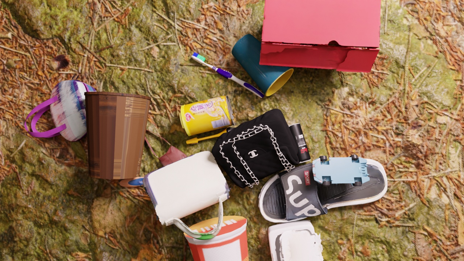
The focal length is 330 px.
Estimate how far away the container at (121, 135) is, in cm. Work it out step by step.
Edge pixels: (117, 92), (117, 179)
Physical span ~ 18.1 cm
Span in pixels = 179 - 92 = 87 px
Depth = focal length * physical span / span in pixels = 330 * 18.1 / 87 = 68.7 cm
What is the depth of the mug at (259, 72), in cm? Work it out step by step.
Edge pixels: (234, 45), (283, 85)
Physical span ~ 13.3 cm
Span in pixels = sqrt((283 - 234)**2 + (85 - 45)**2) = 63 px
Depth = focal length * physical span / span in pixels = 330 * 13.3 / 63 = 69.7 cm
